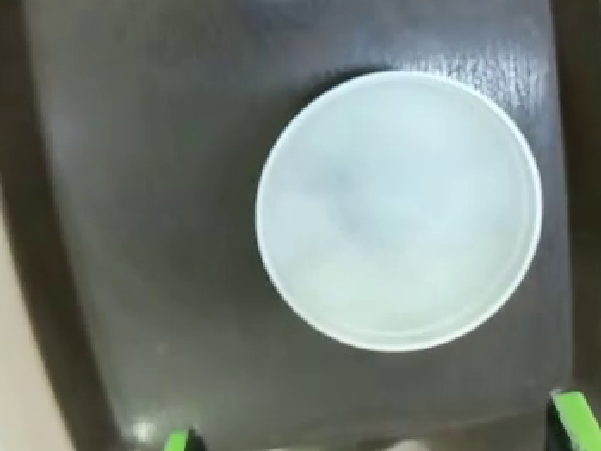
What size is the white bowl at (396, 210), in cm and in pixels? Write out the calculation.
Actual span ≈ 11.3 cm
Edges: (255, 211), (541, 211)
Apparent span = 541 - 255 = 286 px
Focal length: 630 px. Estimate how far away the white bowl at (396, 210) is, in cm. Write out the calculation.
Distance = focal length * actual span / apparent span = 630 * 11.3 / 286 = 24.9 cm
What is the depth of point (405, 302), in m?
0.264
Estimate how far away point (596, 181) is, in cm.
28.0
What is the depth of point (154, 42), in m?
0.269
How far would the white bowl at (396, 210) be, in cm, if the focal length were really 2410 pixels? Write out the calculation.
Distance = focal length * actual span / apparent span = 2410 * 11.3 / 286 = 95.2 cm
